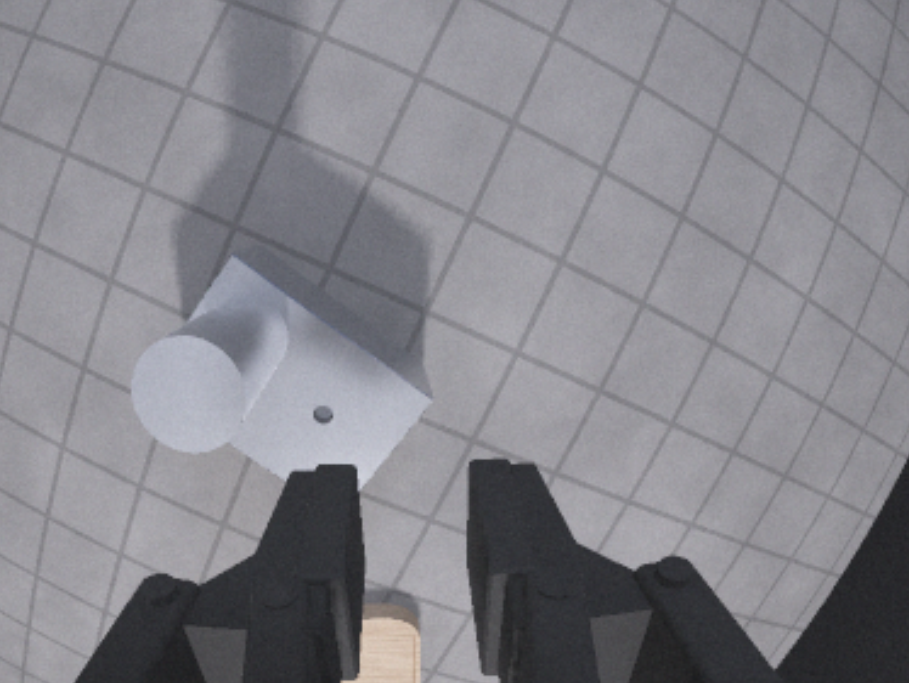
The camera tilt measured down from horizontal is 76°.
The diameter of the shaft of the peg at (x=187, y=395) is 2.5cm.
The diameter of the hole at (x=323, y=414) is 0.6cm.
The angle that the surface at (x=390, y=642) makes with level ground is 0°.
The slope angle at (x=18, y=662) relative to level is 0°.
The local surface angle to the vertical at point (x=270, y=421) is 90°.
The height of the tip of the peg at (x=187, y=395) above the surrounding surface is 6.0cm.
